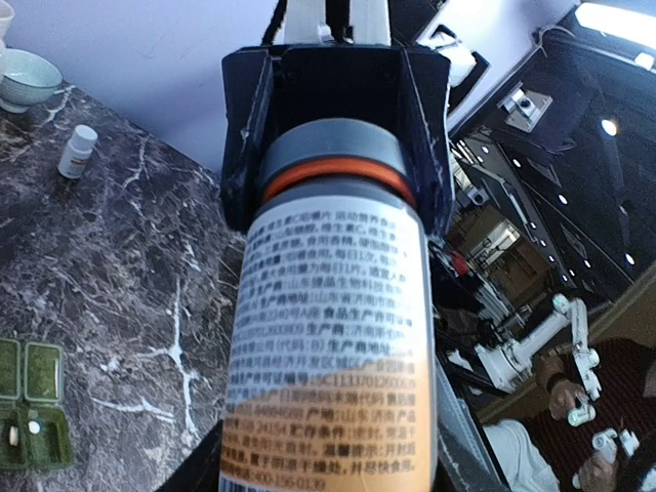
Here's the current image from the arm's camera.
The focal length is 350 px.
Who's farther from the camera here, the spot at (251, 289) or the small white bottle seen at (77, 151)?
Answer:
The small white bottle seen at (77, 151)
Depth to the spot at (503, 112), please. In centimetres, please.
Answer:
74.0 centimetres
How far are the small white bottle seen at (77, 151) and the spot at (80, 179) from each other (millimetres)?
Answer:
44 millimetres
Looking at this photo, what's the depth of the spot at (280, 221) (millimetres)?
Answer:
78 millimetres
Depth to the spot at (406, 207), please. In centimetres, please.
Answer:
8.4 centimetres
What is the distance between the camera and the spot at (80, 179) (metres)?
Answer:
0.351 metres
